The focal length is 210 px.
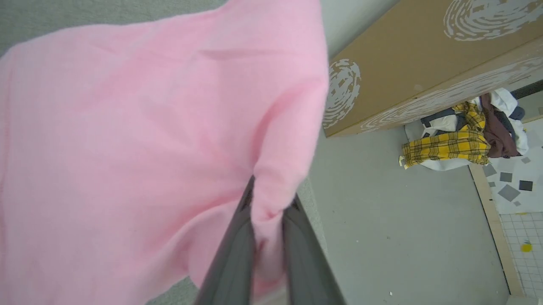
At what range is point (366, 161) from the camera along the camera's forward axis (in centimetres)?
82.1

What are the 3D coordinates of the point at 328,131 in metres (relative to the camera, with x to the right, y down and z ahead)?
(0.205, -0.073, 0.744)

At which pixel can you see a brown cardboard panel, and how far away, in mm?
(424, 55), 468 mm

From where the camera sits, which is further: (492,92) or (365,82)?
(492,92)

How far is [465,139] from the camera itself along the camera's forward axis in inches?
32.50

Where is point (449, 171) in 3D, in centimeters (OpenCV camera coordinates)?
(100.8, 11.1, 115.2)

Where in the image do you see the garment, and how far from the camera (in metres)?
[127,140], 0.135 metres

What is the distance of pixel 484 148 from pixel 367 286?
746 mm

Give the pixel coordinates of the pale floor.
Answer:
[402,220]

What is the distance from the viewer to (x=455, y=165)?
39.10 inches

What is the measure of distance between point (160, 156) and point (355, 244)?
2.351 feet

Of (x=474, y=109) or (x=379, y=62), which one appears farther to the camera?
(x=474, y=109)

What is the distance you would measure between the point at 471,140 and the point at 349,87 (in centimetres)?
61.0

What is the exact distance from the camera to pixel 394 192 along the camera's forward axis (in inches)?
33.74

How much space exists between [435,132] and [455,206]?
504mm

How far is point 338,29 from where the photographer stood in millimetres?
637

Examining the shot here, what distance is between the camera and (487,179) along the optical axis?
4.234ft

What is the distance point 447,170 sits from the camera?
1141mm

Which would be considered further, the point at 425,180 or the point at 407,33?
the point at 425,180

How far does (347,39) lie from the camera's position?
691mm
